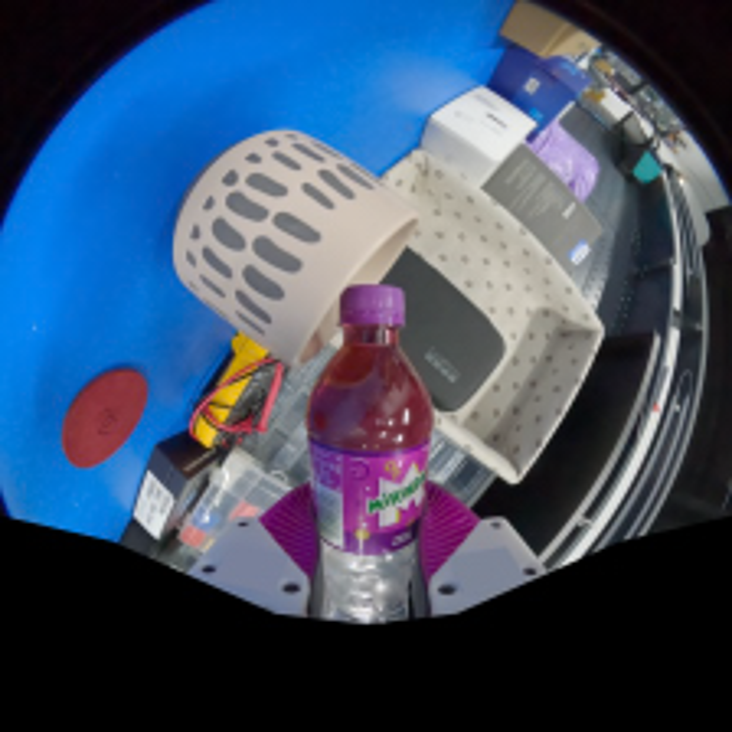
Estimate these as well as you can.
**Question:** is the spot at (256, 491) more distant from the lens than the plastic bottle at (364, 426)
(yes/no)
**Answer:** Yes.

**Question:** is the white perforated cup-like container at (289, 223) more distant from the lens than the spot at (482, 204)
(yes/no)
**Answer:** No.

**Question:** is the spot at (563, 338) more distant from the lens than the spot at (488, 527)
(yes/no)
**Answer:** Yes.

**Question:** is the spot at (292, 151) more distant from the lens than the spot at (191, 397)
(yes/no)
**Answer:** No.

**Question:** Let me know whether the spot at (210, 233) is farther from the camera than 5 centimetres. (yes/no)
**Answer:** Yes.

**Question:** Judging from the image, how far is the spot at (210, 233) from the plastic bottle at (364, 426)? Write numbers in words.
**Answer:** Nine centimetres.

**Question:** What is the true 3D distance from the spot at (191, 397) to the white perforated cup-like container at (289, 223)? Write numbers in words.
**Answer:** Twenty-four centimetres.

